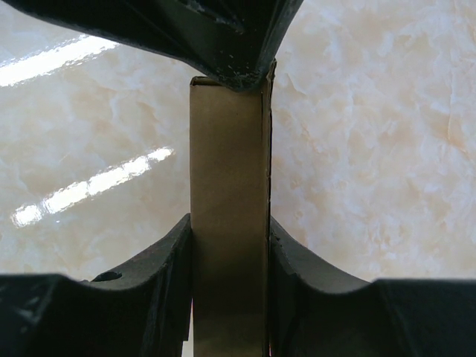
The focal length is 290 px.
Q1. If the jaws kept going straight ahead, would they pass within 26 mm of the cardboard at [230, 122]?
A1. Nope.

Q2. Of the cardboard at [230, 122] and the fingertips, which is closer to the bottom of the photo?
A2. The fingertips.

